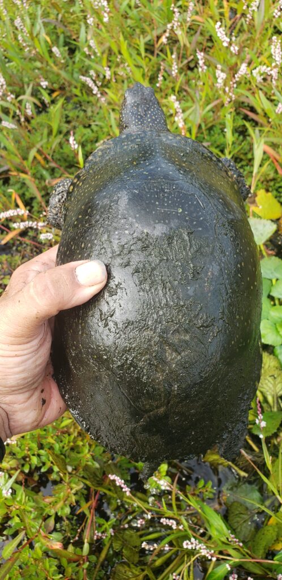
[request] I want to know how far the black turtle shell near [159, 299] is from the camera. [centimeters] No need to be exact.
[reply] 37 cm.
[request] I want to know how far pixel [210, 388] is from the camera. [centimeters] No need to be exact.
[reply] 39 cm.
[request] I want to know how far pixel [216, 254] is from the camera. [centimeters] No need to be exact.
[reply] 38 cm.
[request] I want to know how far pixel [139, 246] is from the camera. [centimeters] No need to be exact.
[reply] 38 cm.
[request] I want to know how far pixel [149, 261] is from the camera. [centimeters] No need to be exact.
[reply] 38 cm.
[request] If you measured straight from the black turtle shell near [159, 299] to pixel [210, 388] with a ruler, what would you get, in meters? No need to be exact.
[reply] 0.07 m.
